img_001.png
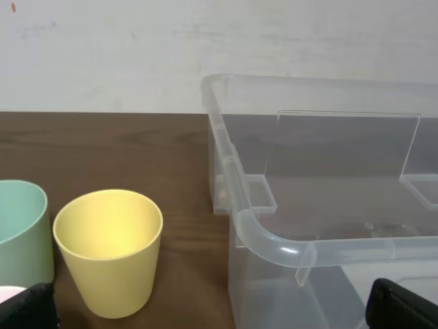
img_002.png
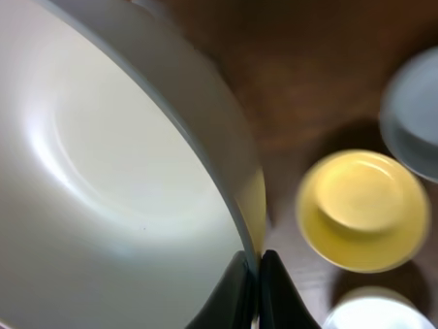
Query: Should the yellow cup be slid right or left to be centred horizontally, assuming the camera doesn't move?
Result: left
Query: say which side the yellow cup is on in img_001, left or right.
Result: left
